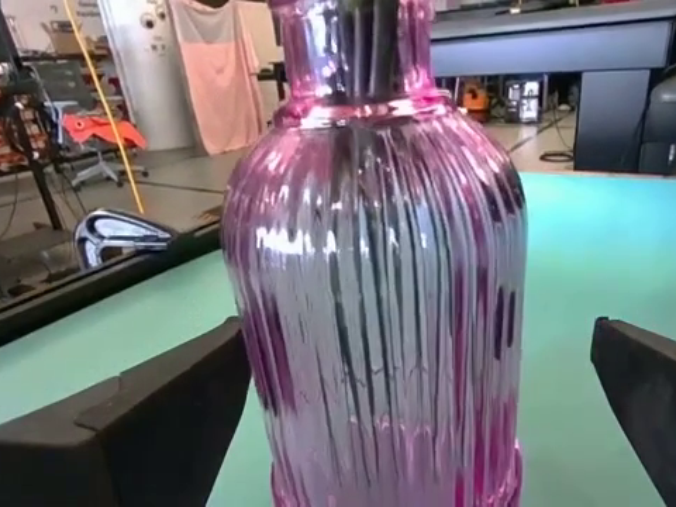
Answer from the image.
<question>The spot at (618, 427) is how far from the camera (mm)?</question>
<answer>131 mm</answer>
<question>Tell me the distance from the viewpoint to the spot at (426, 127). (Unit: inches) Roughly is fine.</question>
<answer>3 in</answer>
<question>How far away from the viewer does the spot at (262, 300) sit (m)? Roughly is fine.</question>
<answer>0.08 m</answer>
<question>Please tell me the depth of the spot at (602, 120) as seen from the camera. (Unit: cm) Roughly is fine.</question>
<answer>51 cm</answer>
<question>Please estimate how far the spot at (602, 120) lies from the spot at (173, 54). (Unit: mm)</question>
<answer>5703 mm</answer>
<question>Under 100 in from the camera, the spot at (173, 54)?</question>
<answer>no</answer>
